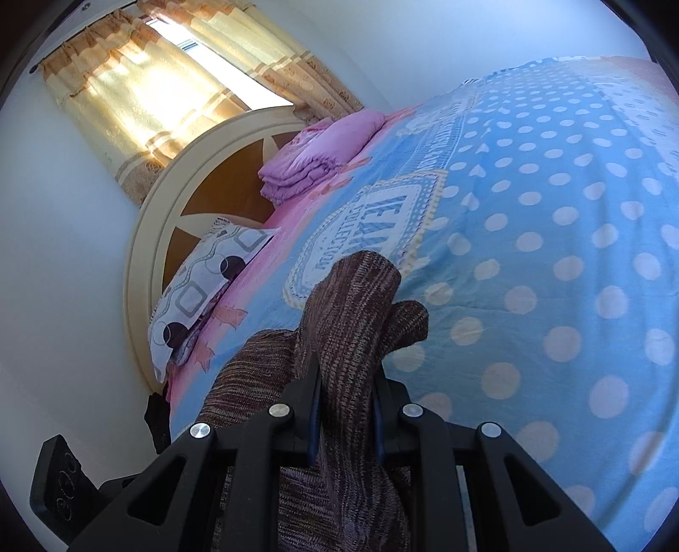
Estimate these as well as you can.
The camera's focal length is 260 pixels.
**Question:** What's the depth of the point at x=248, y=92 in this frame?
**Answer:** 1040 mm

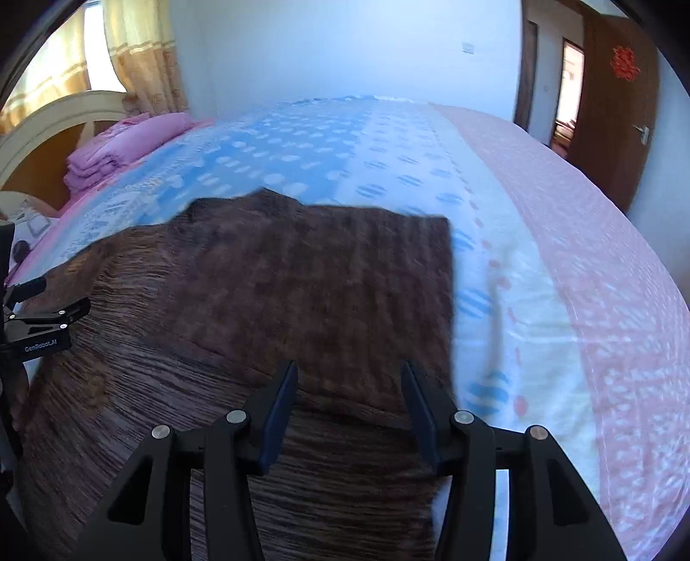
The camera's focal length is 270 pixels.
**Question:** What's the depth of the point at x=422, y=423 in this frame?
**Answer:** 76 mm

